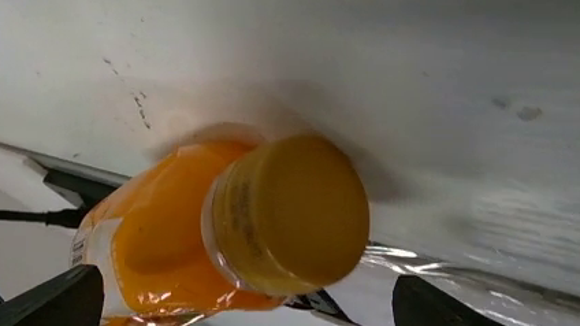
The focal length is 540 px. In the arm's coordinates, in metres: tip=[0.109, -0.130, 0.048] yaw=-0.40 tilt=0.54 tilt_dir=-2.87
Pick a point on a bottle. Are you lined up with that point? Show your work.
Bottle: pixel (231, 226)
Where the gripper would land: (244, 278)
Gap right in the image: about -0.006 m
Gap up in the image: about 0.018 m
Image right, in the arm's axes = (cos(yaw), sin(yaw)) = (cos(-0.40), sin(-0.40)) = (0.921, -0.389)
Image up, in the arm's axes = (-sin(yaw), cos(yaw)) = (0.389, 0.921)
Move = gap right * image right + gap up * image up = -0.006 * (0.921, -0.389) + 0.018 * (0.389, 0.921) = (0.001, 0.019) m
New position = tip + move = (0.109, -0.130) + (0.001, 0.019) = (0.110, -0.111) m
Distance to move = sqrt(0.001^2 + 0.019^2) = 0.019 m
Lined up (within 0.02 m)? 0.019 < 0.02, so yes
